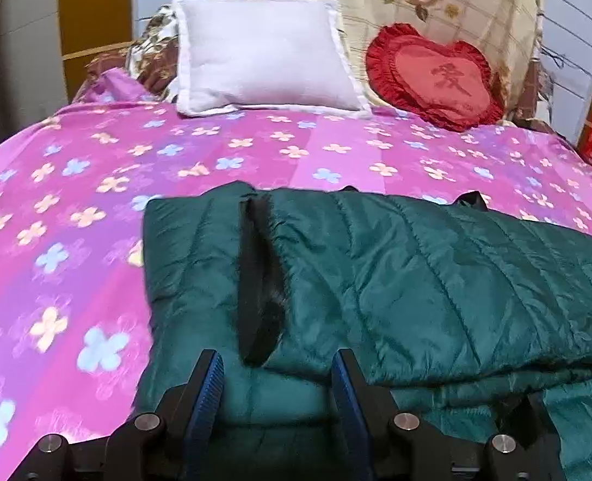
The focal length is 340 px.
Find a red heart-shaped cushion and give the pixel.
(434, 76)
Where in the image can you see a quilted green jacket?
(431, 277)
Give the pixel coordinates of the white pillow.
(265, 57)
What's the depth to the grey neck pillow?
There isn't a grey neck pillow in this view.
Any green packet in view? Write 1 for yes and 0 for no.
0
Where in the image do you see a pink flowered bedsheet, and how far from the camera (in centimetres)?
(7, 245), 27.1 centimeters
